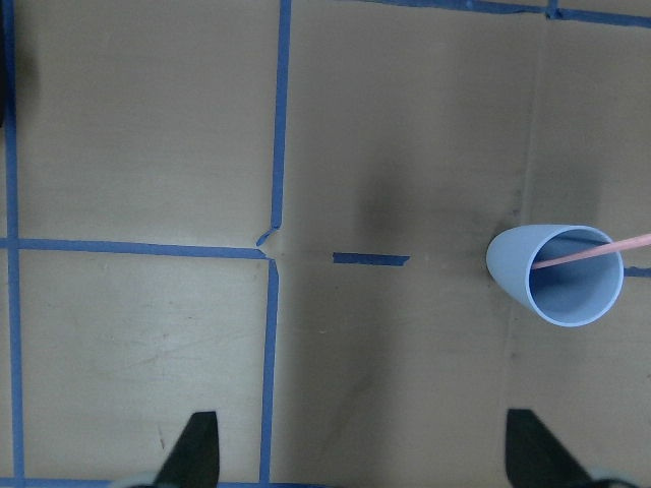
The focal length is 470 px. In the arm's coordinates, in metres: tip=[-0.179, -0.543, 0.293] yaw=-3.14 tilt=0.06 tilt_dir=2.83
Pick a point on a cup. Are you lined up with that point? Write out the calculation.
Cup: at (571, 294)
Going straight down, the gripper lands at: (323, 267)
Error right in the image: about 0.212 m
Error up in the image: about -0.016 m
Image right, in the arm's axes = (cos(yaw), sin(yaw)) = (cos(-3.14), sin(-3.14)) = (-1.000, -0.002)
Image up, in the arm's axes = (-sin(yaw), cos(yaw)) = (0.002, -1.000)
Move = error right * image right + error up * image up = 0.212 * (-1.000, -0.002) + (-0.016) * (0.002, -1.000) = (-0.212, 0.016) m
Target = tip + move = (-0.179, -0.543) + (-0.212, 0.016) = (-0.391, -0.527) m
Distance to move = sqrt((-0.212)^2 + 0.016^2) = 0.213 m
Lined up (within 0.02 m)? 0.213 >= 0.02, so no
